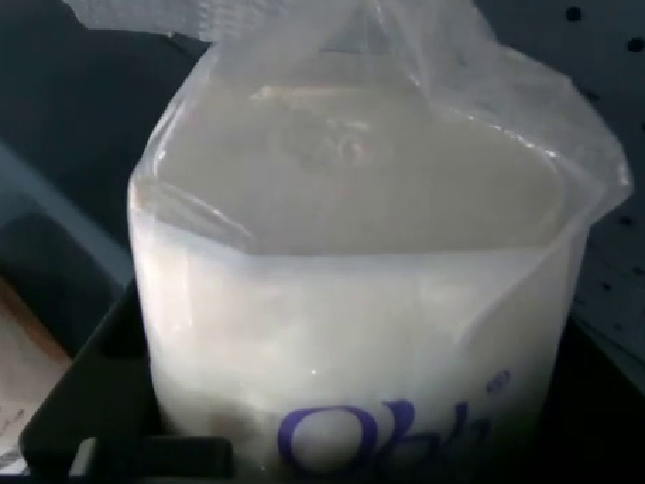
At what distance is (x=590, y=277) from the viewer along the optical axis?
264 millimetres

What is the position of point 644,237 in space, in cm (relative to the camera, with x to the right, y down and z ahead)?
(15.1, -0.2, 22.7)

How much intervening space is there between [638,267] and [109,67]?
1.263ft

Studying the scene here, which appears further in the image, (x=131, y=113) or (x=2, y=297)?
(x=131, y=113)

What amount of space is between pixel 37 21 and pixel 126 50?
8.9 cm

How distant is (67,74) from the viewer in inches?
14.08

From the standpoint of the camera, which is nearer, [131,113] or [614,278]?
[614,278]

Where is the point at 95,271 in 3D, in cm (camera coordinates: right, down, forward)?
(-14.8, 1.9, 29.0)

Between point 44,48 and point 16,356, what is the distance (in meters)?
0.287

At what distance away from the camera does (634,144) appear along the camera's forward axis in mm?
199

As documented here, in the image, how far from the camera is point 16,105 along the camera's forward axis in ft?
1.123

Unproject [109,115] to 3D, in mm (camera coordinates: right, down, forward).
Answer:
(-165, -98, 345)

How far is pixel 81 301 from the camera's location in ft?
0.926

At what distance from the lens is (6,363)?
0.192m

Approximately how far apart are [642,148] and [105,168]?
315mm

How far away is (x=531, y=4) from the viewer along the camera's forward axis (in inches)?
7.30

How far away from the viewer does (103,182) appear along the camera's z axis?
12.55 inches

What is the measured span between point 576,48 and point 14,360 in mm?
272

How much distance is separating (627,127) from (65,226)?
31.9cm

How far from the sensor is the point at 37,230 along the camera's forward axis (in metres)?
0.300
